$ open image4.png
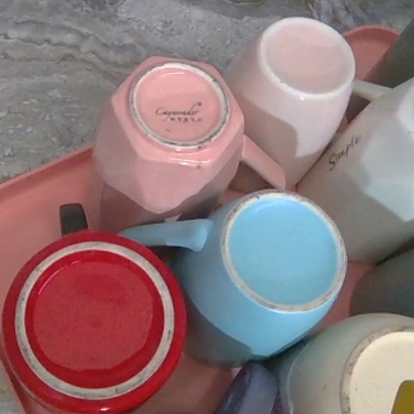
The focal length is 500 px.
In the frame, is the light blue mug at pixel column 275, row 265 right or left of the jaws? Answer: Right
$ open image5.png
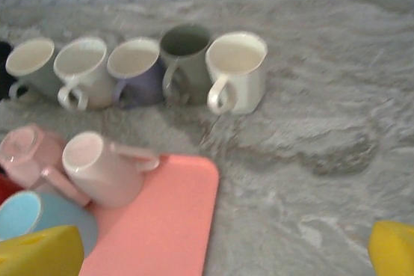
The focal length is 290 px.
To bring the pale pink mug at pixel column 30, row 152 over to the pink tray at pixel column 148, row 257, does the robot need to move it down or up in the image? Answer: Down
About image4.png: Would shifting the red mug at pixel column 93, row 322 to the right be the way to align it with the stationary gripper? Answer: Yes
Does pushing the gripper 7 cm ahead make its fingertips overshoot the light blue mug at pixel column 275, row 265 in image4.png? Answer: No
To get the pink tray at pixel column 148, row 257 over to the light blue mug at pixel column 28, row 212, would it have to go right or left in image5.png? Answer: Left
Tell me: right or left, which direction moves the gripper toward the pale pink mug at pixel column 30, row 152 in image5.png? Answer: Left
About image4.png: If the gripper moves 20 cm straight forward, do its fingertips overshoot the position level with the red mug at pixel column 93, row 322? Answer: Yes
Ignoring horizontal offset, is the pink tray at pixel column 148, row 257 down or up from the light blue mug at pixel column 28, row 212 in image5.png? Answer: Down
